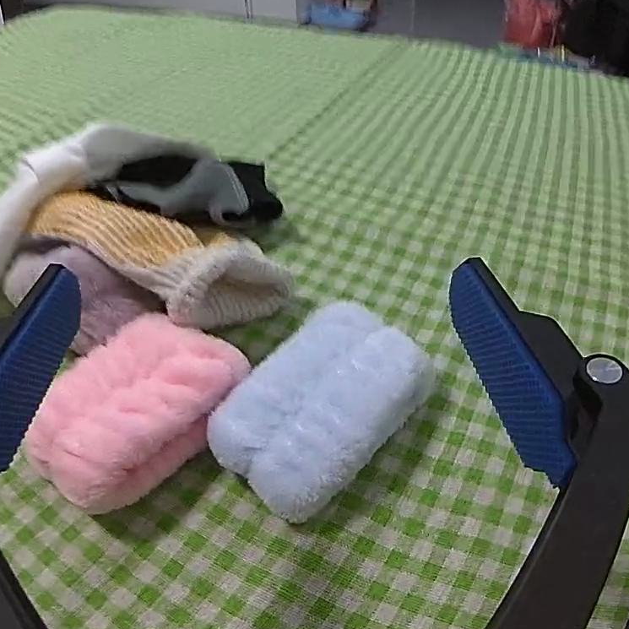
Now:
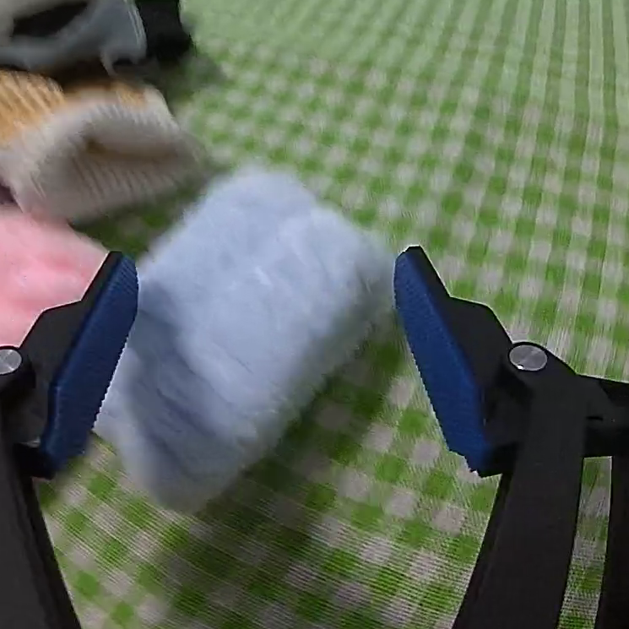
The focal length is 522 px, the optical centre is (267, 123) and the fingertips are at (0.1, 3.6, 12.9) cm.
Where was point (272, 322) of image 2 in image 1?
[365, 391]
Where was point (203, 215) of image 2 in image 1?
[311, 326]
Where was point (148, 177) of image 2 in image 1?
[252, 303]
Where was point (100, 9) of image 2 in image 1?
[205, 168]
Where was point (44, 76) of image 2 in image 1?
[171, 217]
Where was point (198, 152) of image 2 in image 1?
[290, 289]
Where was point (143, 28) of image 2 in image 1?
[243, 189]
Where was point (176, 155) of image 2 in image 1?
[275, 289]
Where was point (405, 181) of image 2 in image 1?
[435, 319]
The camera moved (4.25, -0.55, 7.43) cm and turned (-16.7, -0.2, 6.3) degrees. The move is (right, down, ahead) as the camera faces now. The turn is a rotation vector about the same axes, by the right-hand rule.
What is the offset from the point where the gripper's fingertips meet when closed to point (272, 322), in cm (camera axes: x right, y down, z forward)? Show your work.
Same point in image 1: (365, 391)
Lens distortion: too large to triangulate
Estimated depth ≈ 11.5 cm
Right of the camera ≈ 0.1 cm
Down from the camera ≈ 4.6 cm
From the fingertips = (right, down, depth) − fingertips = (0.1, 4.6, 11.5) − (0.1, 3.6, 12.9) = (0.0, 1.0, -1.4) cm
Would closing now pinch that exact spot? yes
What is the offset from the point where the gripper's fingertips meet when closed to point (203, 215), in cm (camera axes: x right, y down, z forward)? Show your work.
Same point in image 1: (311, 326)
Lens distortion: small
With the camera's turn undone = (311, 326) rotated by (16.7, 0.2, -6.3) degrees = (323, 159)
Parallax in x = 323 − 203 = 120 px
Pixels from centre = 323 − 267 = 56 px
Depth = (focal length × move right − pixels from centre × move ahead) ÷ parallax = (522 × 4.25 − 56 × 7.43) ÷ 120 = (2218.5 − 416.08) ÷ 120 = 1802.42 ÷ 120 = 15.0 cm
Right of the camera = (x − centre x) × depth ÷ focal length = (203 − 267) × 15.0 ÷ 522 = -1.8 cm
Down from the camera = (y − centre y) × depth ÷ focal length = (215 − 123) × 15.0 ÷ 522 = 2.6 cm
From the fingertips = (right, down, depth) − fingertips = (-1.8, 2.6, 15.0) − (0.1, 3.6, 12.9) = (-1.9, -1.0, 2.1) cm
Would closing now pinch that exact spot? no
